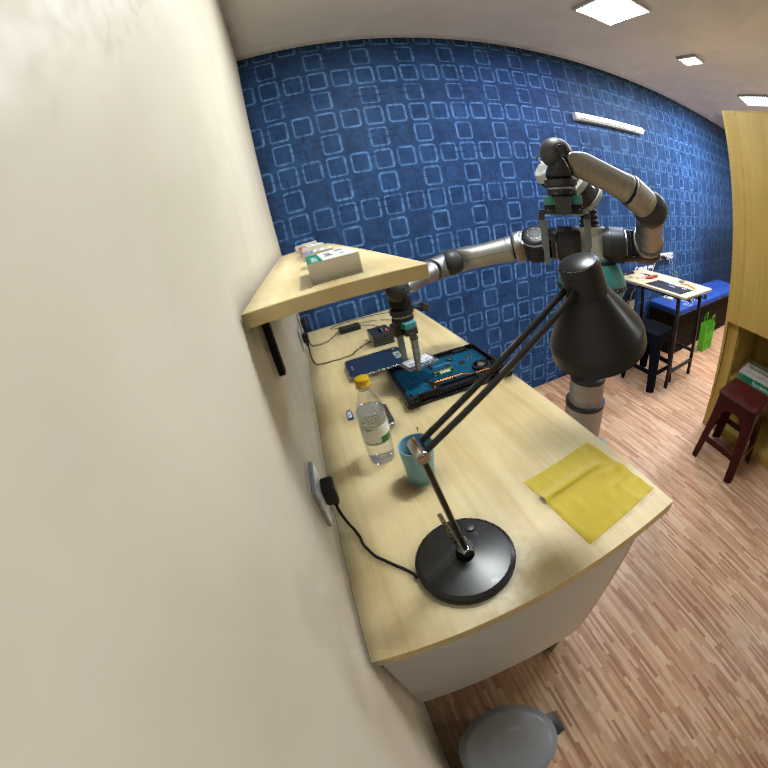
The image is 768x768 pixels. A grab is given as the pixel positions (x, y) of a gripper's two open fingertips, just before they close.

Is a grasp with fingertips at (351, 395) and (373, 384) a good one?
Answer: Yes

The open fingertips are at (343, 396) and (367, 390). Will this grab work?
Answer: No

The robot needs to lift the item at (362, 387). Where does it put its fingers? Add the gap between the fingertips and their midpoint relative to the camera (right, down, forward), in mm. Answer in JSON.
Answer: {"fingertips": [[352, 394], [376, 387]], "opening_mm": 53, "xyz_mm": [-40, 14, 704]}

